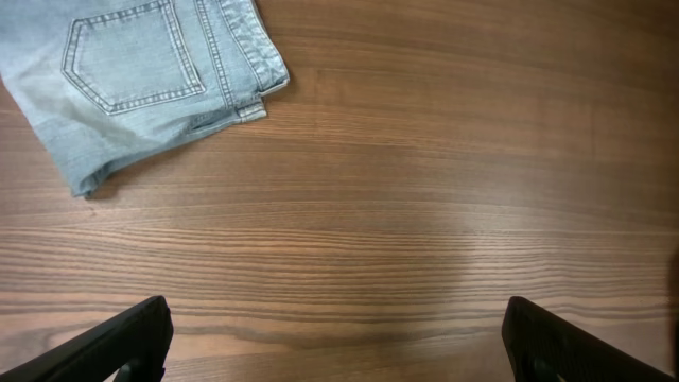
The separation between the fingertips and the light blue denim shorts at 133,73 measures forty centimetres.
